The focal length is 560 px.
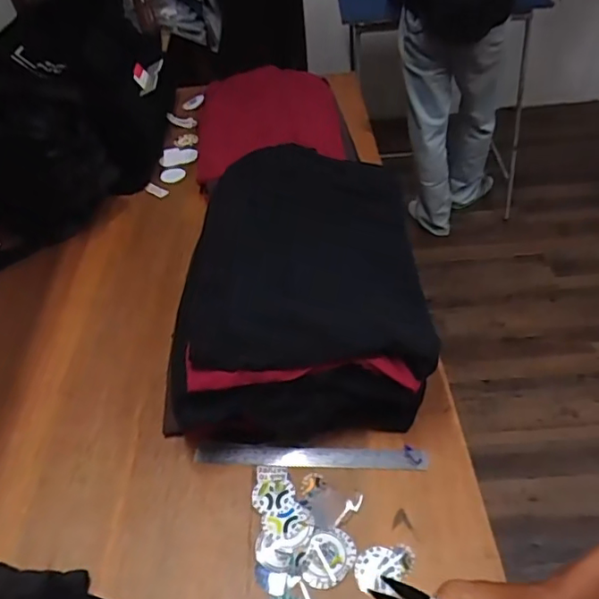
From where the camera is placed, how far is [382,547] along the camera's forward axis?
2.280 ft

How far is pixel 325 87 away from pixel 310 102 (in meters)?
0.075

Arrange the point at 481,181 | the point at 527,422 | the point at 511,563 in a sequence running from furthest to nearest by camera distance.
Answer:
the point at 481,181
the point at 527,422
the point at 511,563

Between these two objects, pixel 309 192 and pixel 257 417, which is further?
pixel 309 192

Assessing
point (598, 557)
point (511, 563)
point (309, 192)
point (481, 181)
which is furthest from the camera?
point (481, 181)

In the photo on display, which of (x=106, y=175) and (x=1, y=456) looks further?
(x=106, y=175)

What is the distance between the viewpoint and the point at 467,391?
5.674 ft

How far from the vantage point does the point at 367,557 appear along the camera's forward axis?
688mm

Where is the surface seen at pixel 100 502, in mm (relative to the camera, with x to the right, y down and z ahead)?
(-272, 279, 766)

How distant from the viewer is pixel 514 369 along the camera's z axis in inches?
70.31

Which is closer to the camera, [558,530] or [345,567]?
[345,567]

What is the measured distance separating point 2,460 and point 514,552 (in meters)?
1.213

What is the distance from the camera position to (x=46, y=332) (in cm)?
96.1

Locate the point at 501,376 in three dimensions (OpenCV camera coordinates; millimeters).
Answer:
(640, 244, 1767)

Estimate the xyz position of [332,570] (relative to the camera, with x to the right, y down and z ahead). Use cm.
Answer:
(4.0, 33.0, 68.0)

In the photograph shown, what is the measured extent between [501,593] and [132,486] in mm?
521

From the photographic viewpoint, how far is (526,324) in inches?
74.96

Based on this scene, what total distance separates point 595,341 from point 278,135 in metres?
1.252

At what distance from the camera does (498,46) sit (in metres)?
1.779

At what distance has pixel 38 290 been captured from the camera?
3.373 feet

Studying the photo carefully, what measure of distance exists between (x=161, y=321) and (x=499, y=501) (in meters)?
1.052

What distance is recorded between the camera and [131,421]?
0.867 meters

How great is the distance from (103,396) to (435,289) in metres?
1.389
